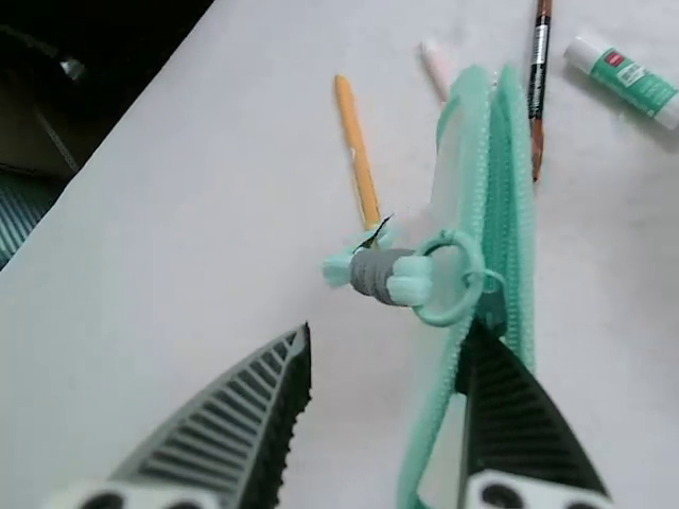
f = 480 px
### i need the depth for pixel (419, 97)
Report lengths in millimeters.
It's roughly 309 mm from the lens.

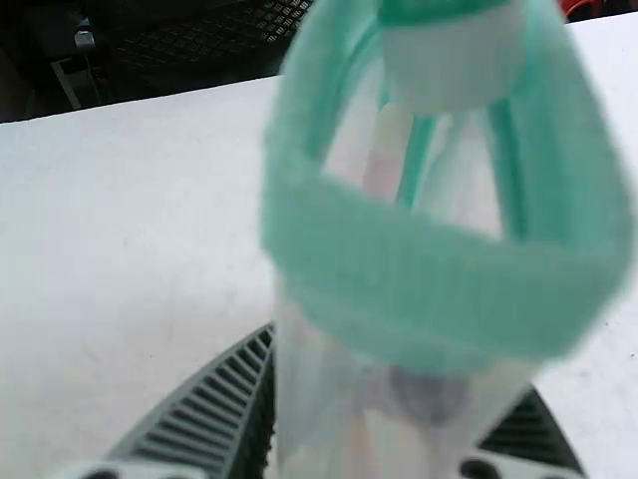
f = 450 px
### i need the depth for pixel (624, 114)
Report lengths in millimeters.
It's roughly 395 mm from the lens.

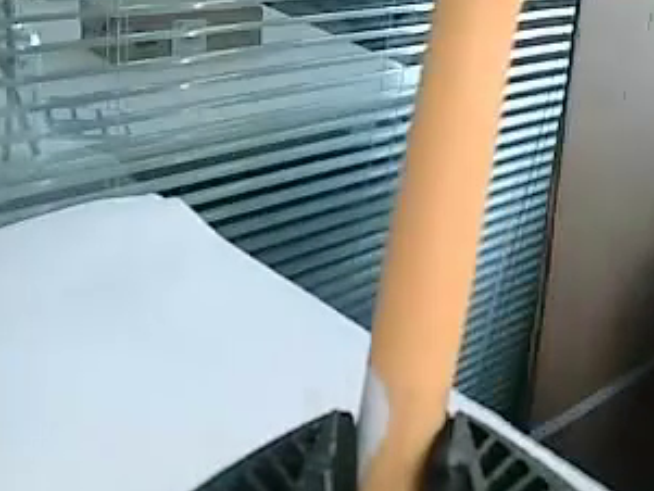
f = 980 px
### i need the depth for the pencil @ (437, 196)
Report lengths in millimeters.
It's roughly 138 mm from the lens.

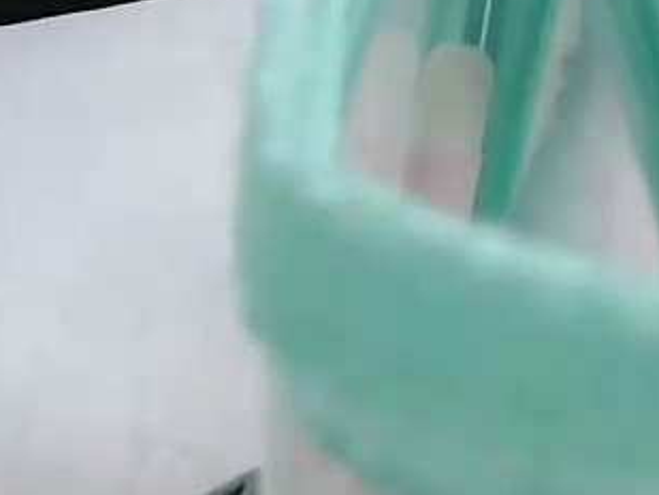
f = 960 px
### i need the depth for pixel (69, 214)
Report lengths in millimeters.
It's roughly 369 mm from the lens.

